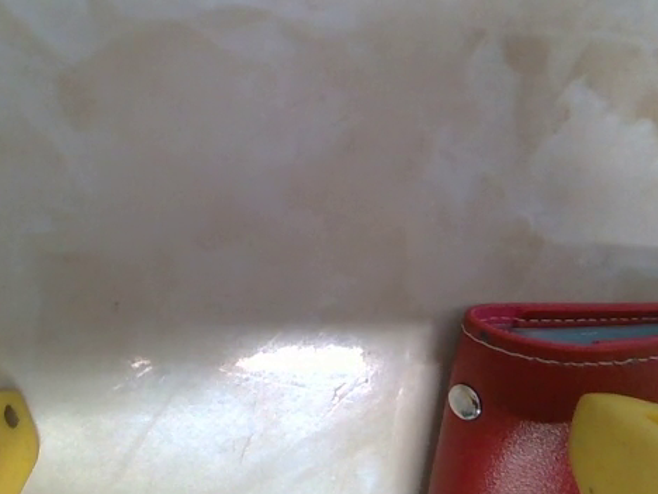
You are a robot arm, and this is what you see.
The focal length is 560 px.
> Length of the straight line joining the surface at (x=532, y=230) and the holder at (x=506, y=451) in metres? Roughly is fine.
0.04 meters
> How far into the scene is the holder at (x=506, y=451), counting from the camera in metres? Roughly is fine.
0.11 meters
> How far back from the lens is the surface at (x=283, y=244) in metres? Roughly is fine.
0.10 meters
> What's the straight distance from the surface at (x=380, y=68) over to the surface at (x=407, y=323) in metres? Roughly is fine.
0.05 meters
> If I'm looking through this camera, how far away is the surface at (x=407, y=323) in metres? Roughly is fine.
0.11 meters
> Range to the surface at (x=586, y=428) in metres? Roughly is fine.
0.09 meters
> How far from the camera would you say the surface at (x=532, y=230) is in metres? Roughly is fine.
0.11 meters
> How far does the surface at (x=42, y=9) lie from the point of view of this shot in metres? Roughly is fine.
0.07 meters
